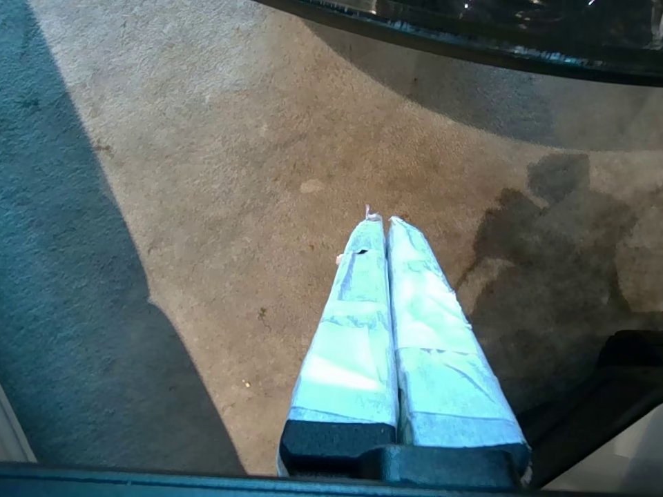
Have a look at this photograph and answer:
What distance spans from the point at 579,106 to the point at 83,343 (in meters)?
0.715

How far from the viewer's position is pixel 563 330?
56.6cm

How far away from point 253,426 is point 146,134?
409 mm

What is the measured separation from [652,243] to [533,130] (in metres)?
0.209

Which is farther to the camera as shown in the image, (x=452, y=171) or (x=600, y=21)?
(x=452, y=171)

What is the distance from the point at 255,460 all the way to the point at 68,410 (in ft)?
0.868

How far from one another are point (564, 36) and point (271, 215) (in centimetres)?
47.8

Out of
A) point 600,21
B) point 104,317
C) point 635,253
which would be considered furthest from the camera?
point 104,317

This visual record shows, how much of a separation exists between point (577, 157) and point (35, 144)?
27.66 inches

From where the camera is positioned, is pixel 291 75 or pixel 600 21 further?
pixel 291 75

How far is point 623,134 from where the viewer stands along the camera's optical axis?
0.553 metres

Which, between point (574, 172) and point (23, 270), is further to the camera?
point (23, 270)

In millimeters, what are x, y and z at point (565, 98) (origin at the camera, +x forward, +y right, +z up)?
(556, 294, 189)

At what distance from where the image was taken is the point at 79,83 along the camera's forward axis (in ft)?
1.943

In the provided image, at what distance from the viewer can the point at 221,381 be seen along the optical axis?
0.595 metres

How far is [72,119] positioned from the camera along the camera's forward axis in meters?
0.594

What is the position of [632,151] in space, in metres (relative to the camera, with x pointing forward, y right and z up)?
(0.553, 0.380, 0.122)

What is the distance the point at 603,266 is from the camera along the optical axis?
560 millimetres

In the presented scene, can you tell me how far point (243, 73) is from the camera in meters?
0.578

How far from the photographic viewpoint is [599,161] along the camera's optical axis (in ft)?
1.824

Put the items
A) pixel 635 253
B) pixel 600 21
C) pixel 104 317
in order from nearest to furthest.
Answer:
pixel 600 21 → pixel 635 253 → pixel 104 317

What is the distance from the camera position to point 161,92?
586 mm

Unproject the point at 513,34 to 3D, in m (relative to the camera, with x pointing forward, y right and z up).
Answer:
(0.127, 0.052, 0.061)
